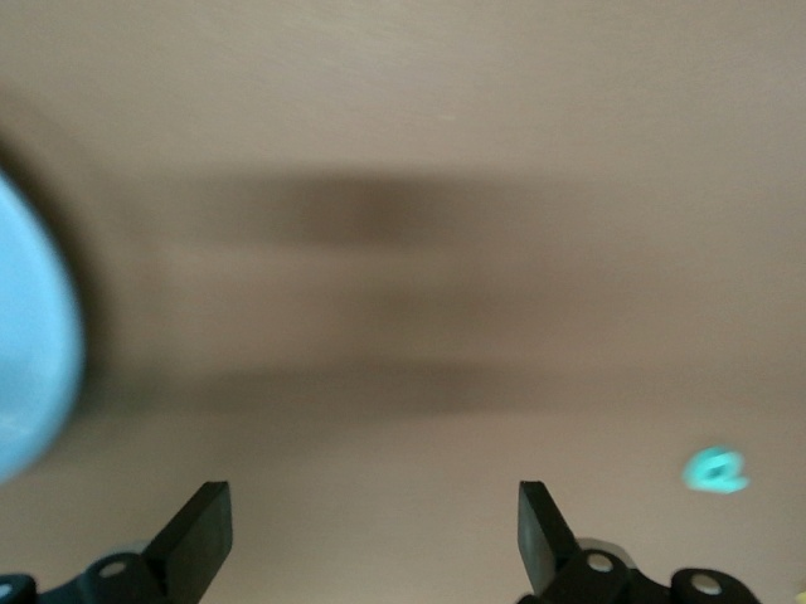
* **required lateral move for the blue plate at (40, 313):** left
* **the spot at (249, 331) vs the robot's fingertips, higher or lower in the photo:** higher
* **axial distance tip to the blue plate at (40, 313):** 4.0 centimetres
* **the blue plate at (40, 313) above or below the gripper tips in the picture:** above
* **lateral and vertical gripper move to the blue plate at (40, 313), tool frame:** 14.0 centimetres left and 5.6 centimetres up
